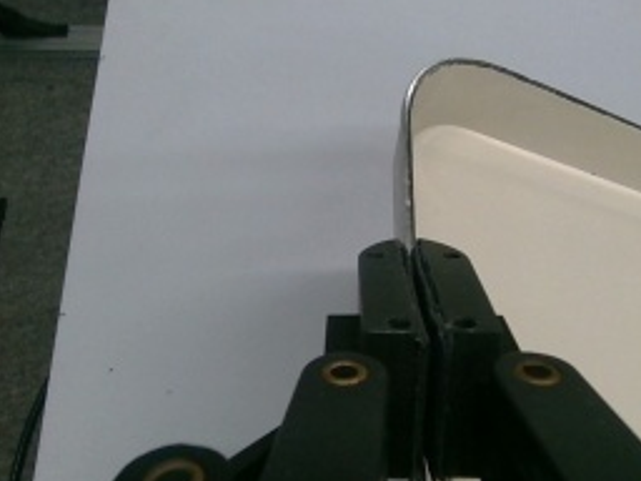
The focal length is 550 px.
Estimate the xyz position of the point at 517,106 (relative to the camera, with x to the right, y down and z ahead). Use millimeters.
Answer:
(71, -49, 194)

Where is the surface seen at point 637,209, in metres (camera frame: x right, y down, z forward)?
(0.126, -0.013, 0.208)

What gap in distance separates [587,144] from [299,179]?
0.112 metres

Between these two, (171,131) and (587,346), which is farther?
(171,131)

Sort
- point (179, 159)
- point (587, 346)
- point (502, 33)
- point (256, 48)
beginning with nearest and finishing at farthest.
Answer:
point (587, 346), point (179, 159), point (256, 48), point (502, 33)

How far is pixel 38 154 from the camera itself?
3.336 feet

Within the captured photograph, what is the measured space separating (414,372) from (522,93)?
5.69 inches

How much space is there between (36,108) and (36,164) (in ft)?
0.460

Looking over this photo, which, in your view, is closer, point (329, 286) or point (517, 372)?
point (517, 372)

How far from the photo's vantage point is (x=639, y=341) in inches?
7.00

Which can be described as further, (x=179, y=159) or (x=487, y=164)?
(x=179, y=159)

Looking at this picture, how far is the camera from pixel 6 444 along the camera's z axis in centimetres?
74.1

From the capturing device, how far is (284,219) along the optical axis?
0.205 meters

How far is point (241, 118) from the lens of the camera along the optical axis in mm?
233

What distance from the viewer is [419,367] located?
0.079 metres

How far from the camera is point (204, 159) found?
0.219m

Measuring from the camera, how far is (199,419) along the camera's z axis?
0.161 meters

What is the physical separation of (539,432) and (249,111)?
20.0 cm

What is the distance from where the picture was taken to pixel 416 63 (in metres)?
0.263

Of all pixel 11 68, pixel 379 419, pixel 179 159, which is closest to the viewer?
pixel 379 419

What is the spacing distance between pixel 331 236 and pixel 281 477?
15.0 centimetres

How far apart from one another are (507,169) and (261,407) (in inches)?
4.78

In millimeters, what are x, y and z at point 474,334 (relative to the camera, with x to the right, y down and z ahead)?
(22, 13, 76)
